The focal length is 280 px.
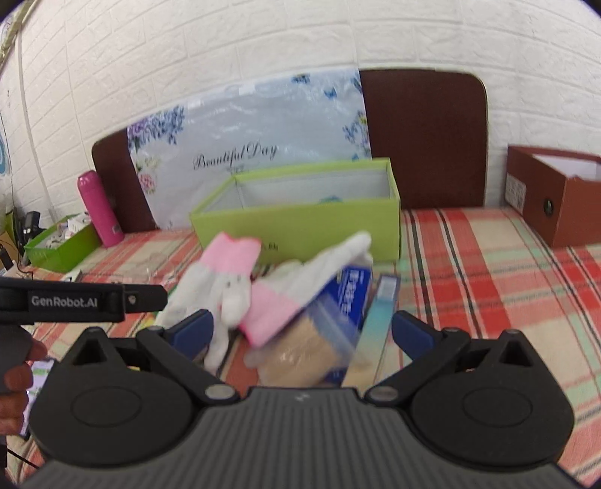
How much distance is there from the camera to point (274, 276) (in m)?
0.32

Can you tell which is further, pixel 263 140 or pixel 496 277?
pixel 263 140

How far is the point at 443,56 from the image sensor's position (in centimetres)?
33.7

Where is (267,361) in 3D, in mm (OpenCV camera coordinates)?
(-29, 104, 230)

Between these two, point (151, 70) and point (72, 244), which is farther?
point (72, 244)

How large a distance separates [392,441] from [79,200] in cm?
92.5

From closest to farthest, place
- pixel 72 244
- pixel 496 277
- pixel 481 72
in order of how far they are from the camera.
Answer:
pixel 496 277
pixel 481 72
pixel 72 244

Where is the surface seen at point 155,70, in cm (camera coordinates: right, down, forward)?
(-29.2, -34.7, 42.6)

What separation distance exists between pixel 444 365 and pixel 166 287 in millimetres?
395

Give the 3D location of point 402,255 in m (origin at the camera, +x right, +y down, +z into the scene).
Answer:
(0.133, 0.016, 0.351)

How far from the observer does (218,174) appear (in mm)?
497

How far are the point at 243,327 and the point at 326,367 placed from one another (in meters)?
0.09

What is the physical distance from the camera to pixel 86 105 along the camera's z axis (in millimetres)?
481

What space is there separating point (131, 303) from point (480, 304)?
31.7cm

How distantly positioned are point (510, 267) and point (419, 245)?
133mm

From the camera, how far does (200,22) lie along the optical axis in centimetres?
36.8

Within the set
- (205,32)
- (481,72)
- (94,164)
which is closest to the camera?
(481,72)

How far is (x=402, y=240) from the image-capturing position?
0.38m

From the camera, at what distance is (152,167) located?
51.0 cm

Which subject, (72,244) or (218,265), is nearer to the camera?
(218,265)

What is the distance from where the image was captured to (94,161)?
1.796 feet

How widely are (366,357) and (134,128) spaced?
0.59 metres

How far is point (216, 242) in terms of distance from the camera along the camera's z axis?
33.0 centimetres
